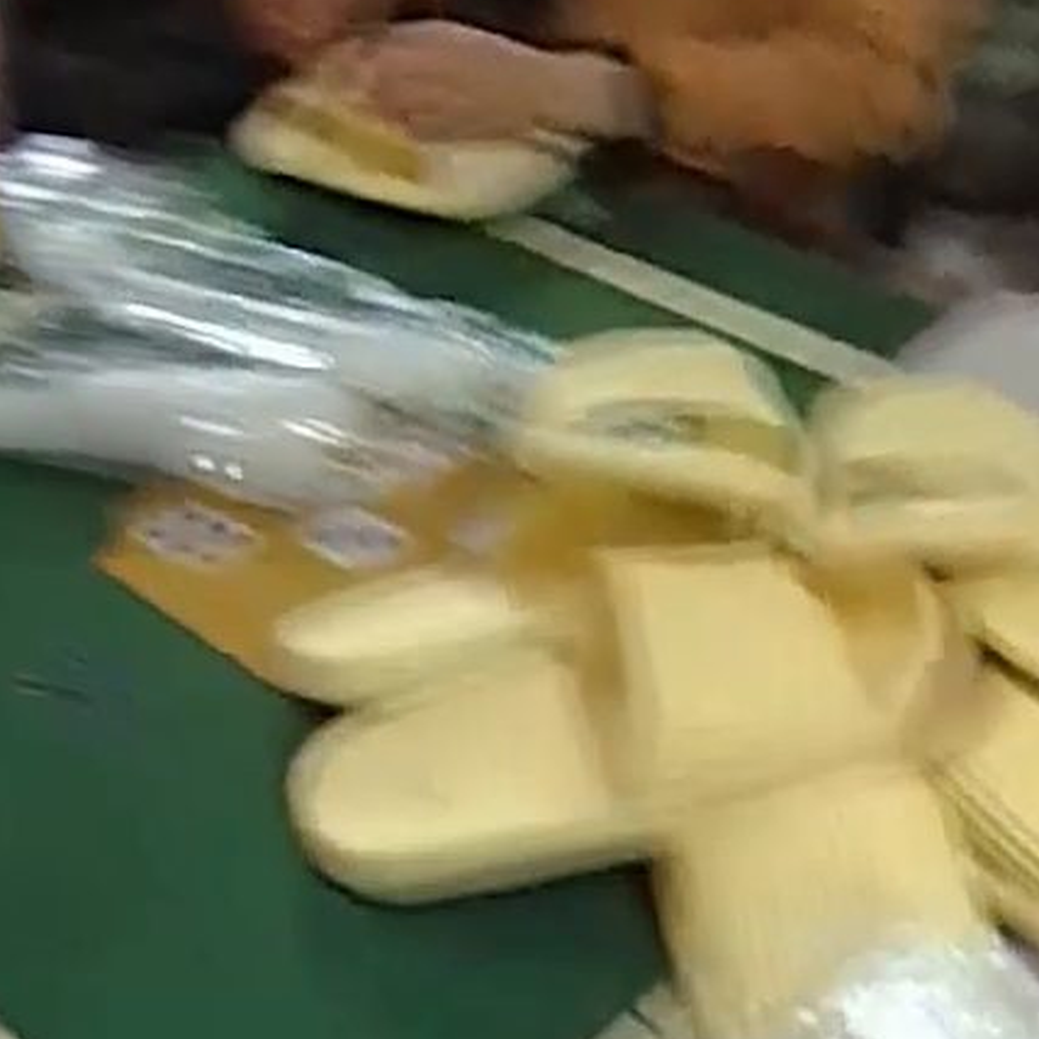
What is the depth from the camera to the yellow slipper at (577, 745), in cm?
66.5
